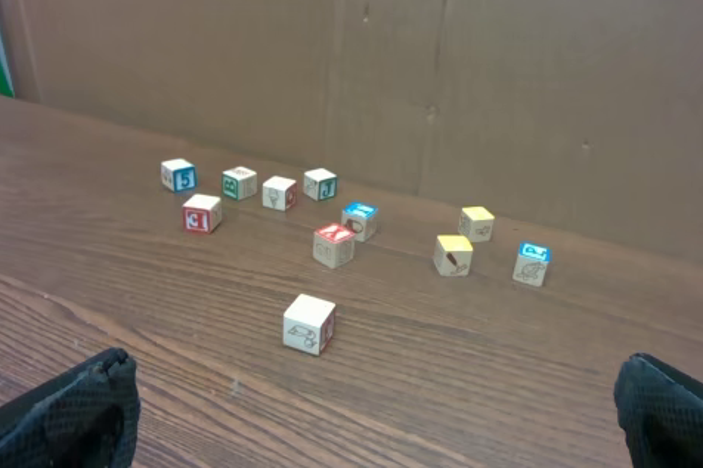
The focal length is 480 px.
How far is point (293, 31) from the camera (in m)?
0.656
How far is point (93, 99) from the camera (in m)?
0.876
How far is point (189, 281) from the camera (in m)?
0.431
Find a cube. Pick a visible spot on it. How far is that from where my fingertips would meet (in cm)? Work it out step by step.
Where the fingertips would meet: at (387, 376), depth: about 9.5 cm
Cube: at (306, 328), depth: about 35.4 cm
Ahead = object depth - fingertip depth = 35.4 - 9.5 = 25.9 cm
Right of the fingertips: about -6.1 cm
Down from the fingertips: about 6.0 cm
Straight-line distance = sqrt(ahead^2 + right^2 + down^2) = sqrt(25.9^2 + (-6.1)^2 + 6.0^2) = 27.3 cm
